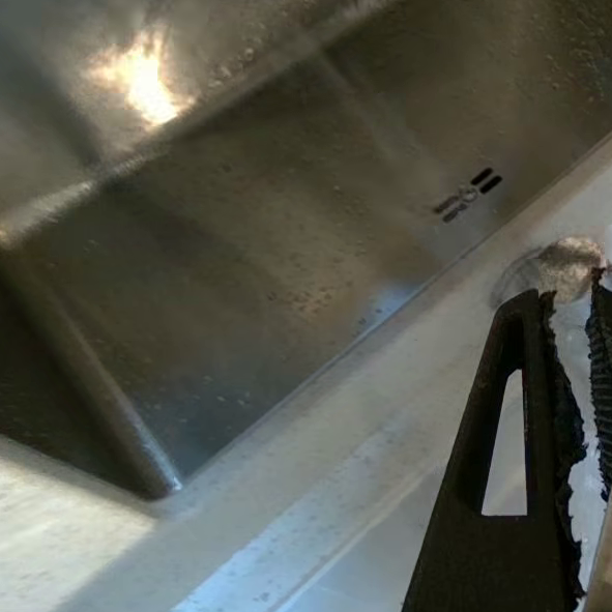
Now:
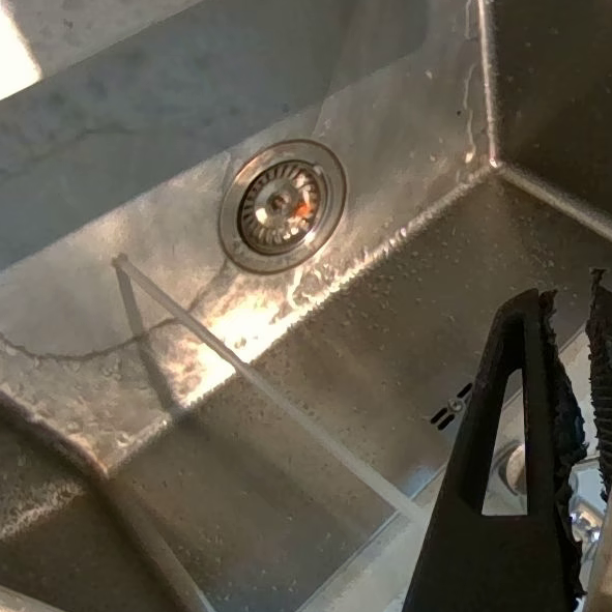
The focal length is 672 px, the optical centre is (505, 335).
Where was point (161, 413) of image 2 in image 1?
[80, 173]
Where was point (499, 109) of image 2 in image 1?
out of view
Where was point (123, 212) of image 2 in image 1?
out of view
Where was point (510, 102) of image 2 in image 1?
out of view
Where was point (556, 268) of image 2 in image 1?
[607, 38]
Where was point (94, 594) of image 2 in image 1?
out of view
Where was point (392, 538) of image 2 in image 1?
[379, 350]
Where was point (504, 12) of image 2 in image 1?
out of view
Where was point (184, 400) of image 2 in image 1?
[113, 156]
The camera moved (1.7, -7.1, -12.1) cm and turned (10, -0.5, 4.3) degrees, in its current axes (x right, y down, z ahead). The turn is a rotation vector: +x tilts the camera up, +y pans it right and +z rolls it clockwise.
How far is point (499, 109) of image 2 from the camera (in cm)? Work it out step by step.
Match in image 1: out of view, so can't triangulate
Depth by eye ≈ 65.4 cm
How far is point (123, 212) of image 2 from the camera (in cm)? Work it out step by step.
Match in image 1: out of view, so can't triangulate
Depth by eye ≈ 43.2 cm
